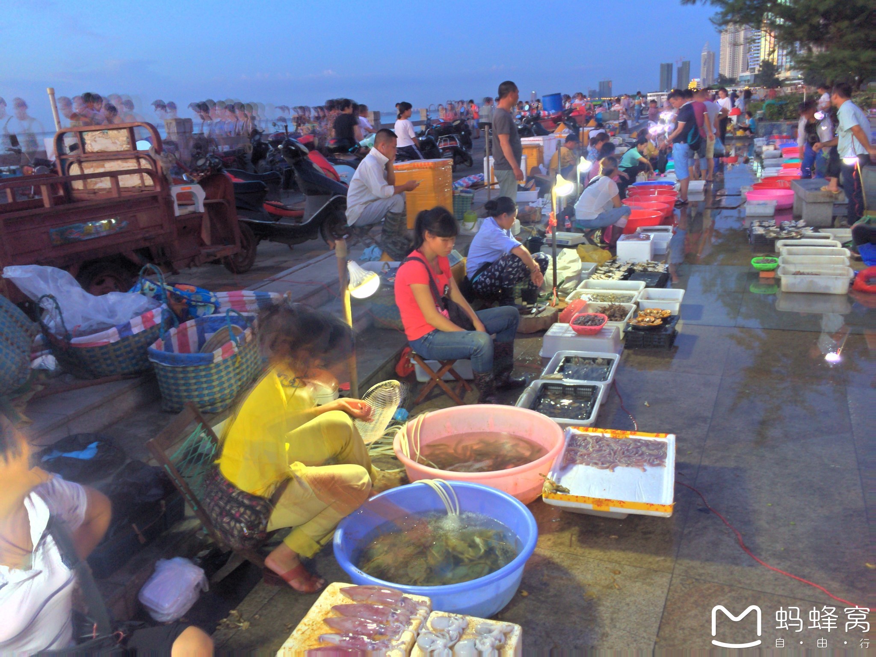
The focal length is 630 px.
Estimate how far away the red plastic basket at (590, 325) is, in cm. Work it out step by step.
Endpoints: (569, 322), (607, 322)
True span ≈ 30.1 cm
Span in pixels = 607 − 569 = 38 px
Depth = focal length × true span ÷ span in pixels = 630 × 30.1 ÷ 38 = 499.0 cm
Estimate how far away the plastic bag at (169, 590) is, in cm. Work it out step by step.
Endpoints: (199, 567), (151, 617)
True span ≈ 30.1 cm
Span in pixels = √((199 − 151)² + (617 − 567)²) = 69 px
Depth = focal length × true span ÷ span in pixels = 630 × 30.1 ÷ 69 = 274.8 cm
